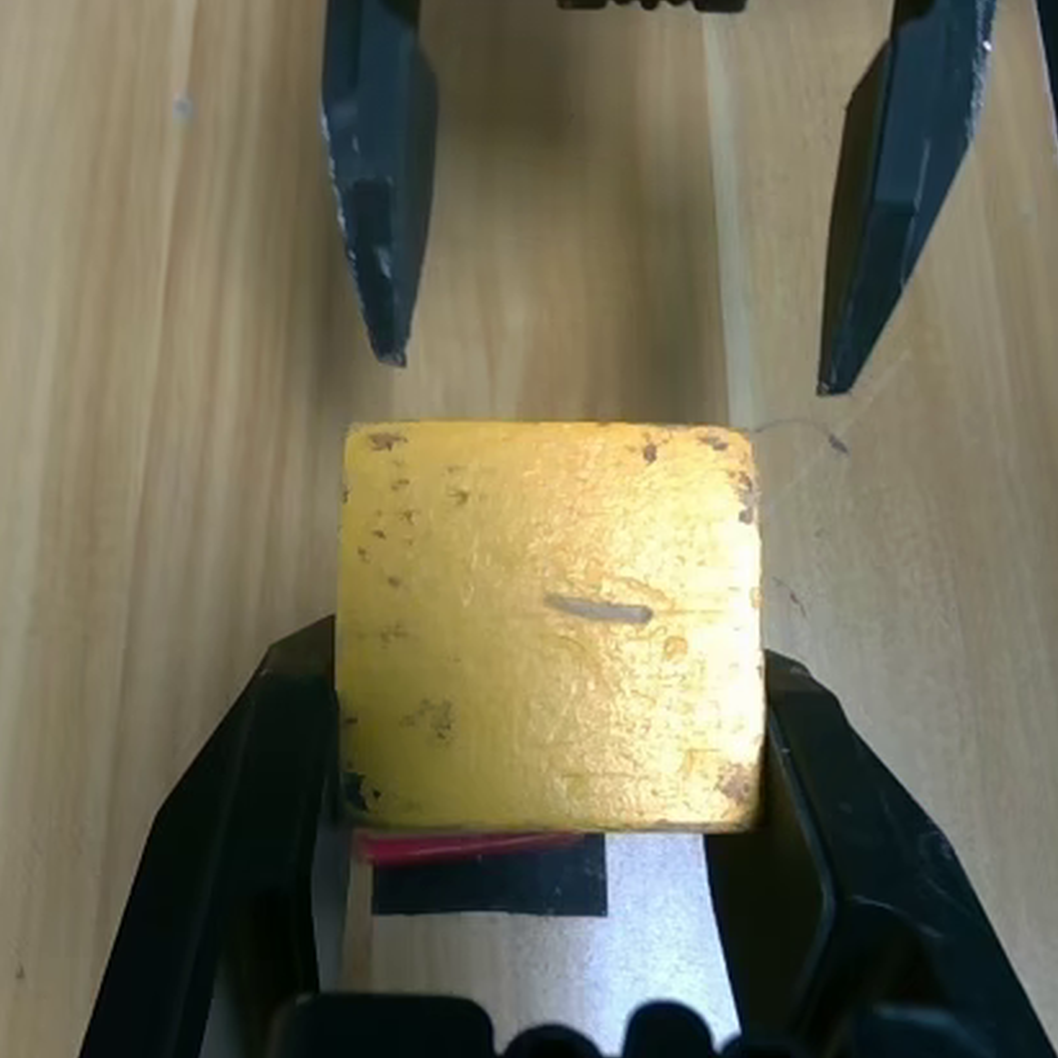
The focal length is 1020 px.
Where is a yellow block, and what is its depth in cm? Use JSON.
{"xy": [549, 652], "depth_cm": 10.2}
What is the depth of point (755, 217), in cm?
26.6
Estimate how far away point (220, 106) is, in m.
0.27
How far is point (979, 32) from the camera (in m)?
0.15
